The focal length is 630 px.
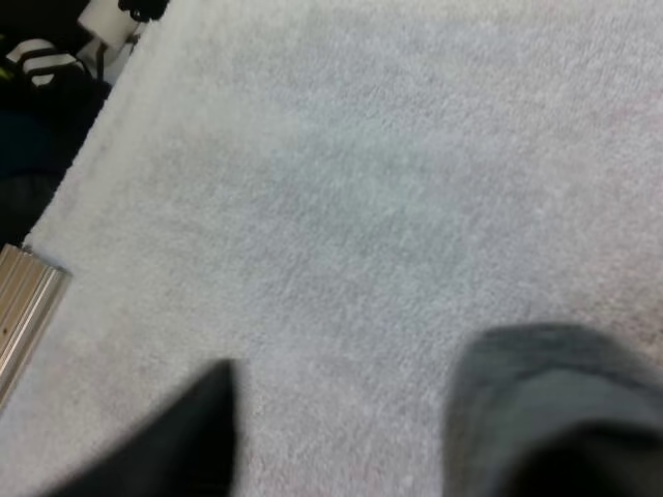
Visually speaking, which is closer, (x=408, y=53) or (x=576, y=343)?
(x=576, y=343)

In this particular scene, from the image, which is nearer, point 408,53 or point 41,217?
point 408,53

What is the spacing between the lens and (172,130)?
530mm

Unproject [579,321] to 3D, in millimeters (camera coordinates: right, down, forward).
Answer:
(120, 32, 318)

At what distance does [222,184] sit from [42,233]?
18.8 cm

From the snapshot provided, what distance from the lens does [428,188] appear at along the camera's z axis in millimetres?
391

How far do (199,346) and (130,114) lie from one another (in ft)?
0.809

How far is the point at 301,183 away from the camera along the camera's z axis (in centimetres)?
44.2

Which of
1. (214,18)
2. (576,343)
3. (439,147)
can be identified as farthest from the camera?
(214,18)

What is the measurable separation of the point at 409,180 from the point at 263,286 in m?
0.120

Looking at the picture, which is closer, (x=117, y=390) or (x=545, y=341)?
(x=545, y=341)

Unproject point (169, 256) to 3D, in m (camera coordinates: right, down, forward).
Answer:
(-0.128, -0.001, 0.477)

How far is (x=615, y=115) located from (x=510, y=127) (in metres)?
0.058

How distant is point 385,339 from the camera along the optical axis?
1.200ft

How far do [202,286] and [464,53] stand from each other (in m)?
0.239

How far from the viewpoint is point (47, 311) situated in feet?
1.656

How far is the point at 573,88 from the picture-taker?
36.9 centimetres

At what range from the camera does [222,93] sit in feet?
1.700

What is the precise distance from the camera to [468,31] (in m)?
0.422

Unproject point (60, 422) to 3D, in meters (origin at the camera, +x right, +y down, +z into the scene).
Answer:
(-0.202, 0.120, 0.462)

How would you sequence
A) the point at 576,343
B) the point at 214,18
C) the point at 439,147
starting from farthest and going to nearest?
the point at 214,18, the point at 439,147, the point at 576,343

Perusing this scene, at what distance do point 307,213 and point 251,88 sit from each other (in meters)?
0.138

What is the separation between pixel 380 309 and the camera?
0.375 metres
